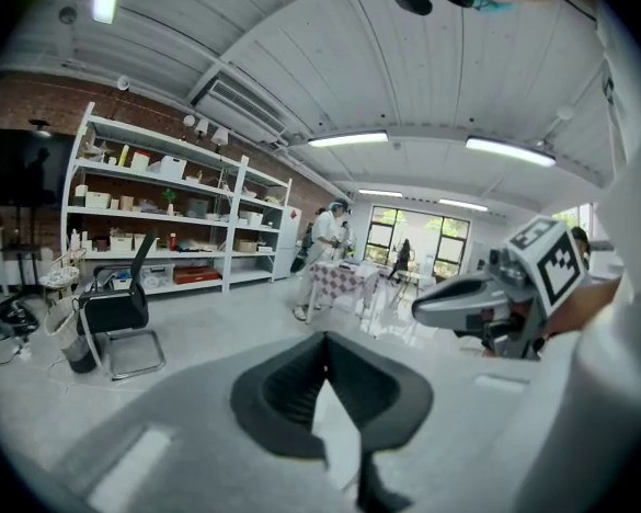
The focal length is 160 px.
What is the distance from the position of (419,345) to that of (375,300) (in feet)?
4.760

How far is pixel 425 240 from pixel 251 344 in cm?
567.0

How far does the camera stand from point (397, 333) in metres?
2.099

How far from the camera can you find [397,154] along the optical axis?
2.719m

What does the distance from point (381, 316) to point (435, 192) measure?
3422mm

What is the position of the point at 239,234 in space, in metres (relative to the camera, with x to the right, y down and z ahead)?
(-1.524, -0.418, 2.895)

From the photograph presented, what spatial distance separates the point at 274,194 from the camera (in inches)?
131.93

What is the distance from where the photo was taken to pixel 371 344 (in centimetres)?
180.2

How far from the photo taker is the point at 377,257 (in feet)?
19.220

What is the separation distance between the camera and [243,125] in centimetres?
208.6

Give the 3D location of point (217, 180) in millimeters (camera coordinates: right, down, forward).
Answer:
(-1731, -1277, 2347)

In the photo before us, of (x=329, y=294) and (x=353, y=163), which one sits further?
(x=353, y=163)

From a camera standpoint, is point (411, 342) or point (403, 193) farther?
point (403, 193)

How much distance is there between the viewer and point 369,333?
204.1cm

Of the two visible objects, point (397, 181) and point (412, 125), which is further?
point (397, 181)

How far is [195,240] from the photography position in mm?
2323

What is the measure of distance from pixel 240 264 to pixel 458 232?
6.342m
